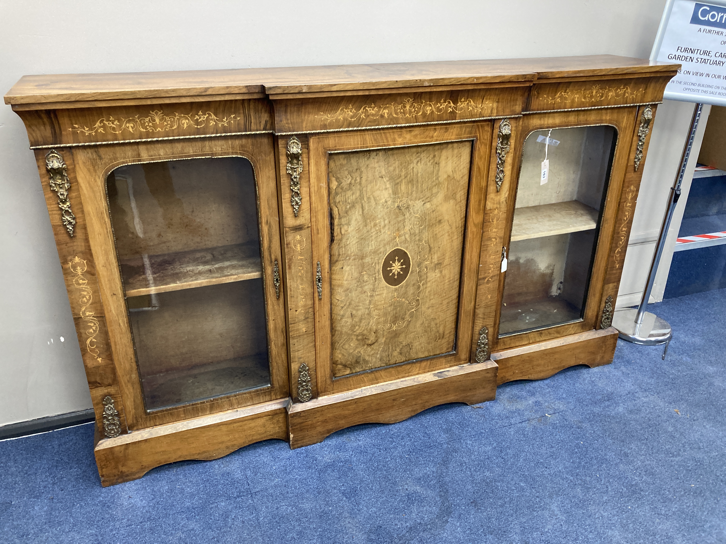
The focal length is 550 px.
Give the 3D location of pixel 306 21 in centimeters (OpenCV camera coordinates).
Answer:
(-20, -87, 192)

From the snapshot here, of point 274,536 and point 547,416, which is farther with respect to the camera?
point 547,416

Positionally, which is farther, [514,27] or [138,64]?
[514,27]

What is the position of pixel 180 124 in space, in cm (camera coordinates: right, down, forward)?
(-51, -41, 154)

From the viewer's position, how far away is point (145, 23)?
1755 millimetres

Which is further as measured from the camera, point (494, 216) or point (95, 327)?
point (494, 216)

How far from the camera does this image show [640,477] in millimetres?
1954

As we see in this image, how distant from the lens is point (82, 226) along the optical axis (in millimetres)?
1570

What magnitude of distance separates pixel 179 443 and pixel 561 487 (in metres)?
1.34

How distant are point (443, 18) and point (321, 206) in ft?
3.07

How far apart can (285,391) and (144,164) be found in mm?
938

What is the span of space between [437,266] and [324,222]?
49cm

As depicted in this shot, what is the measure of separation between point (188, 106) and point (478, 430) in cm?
157

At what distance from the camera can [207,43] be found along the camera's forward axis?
184cm

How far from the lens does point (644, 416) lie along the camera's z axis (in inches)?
88.6

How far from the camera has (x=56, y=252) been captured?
6.32ft

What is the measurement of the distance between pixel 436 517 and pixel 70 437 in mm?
1412

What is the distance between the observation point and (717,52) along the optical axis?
7.60 feet

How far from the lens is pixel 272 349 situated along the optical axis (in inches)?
76.4

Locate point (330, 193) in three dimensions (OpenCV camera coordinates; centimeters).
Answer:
(-10, -25, 177)

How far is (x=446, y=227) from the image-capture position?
1.98 metres
